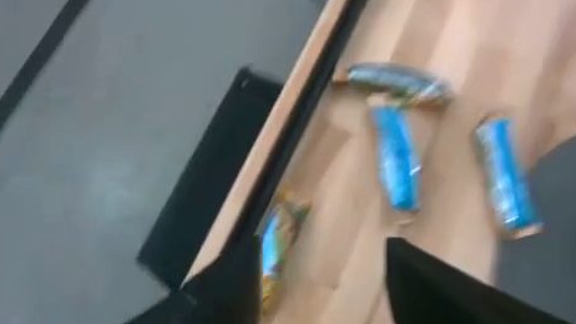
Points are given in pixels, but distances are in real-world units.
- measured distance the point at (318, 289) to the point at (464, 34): 13.3 in.
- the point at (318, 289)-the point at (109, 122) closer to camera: The point at (318, 289).
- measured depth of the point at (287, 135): 17.1 in.
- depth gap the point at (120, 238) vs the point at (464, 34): 30.9 in.
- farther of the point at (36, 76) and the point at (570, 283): The point at (36, 76).
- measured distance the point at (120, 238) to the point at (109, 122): 16.1 in.
